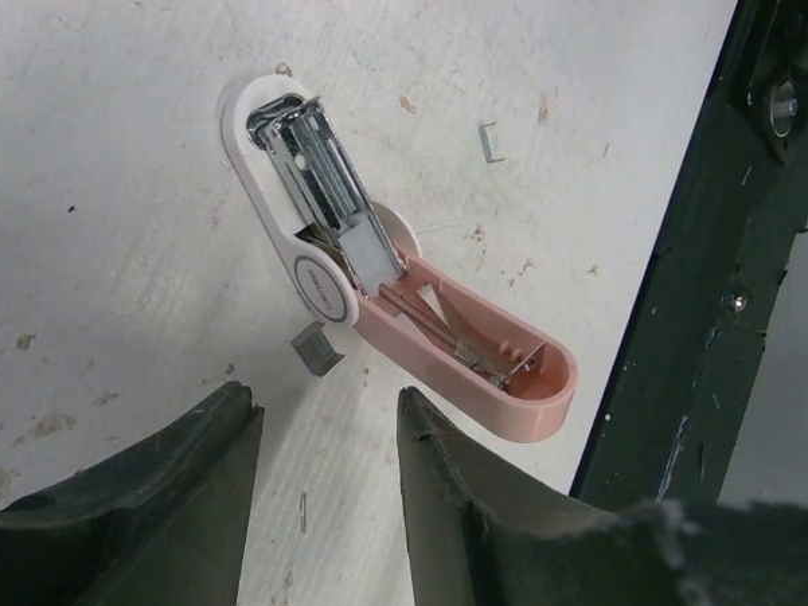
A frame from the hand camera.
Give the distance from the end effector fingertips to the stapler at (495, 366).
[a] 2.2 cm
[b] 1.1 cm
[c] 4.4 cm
c
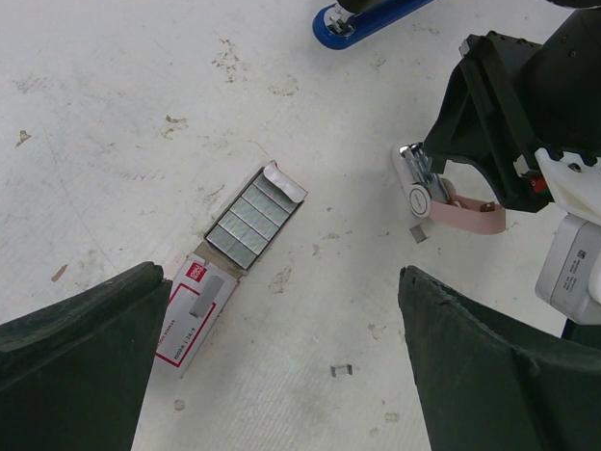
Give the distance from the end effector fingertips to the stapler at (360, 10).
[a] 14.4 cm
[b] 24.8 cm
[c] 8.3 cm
b
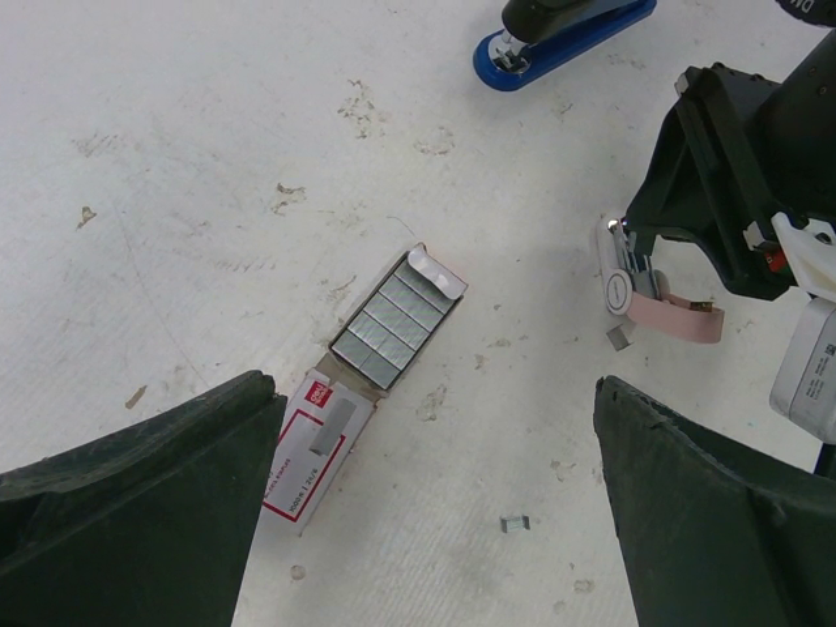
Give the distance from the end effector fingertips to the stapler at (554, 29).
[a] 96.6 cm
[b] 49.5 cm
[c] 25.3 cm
c
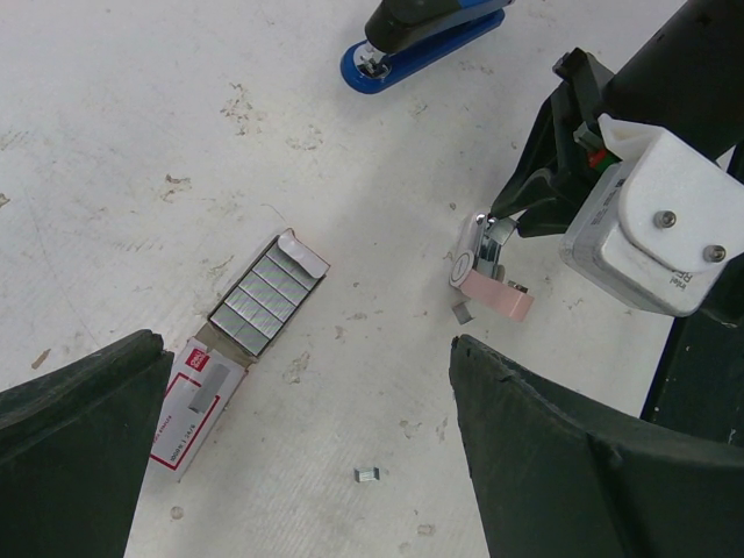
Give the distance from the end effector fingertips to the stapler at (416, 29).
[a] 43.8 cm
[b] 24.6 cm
b
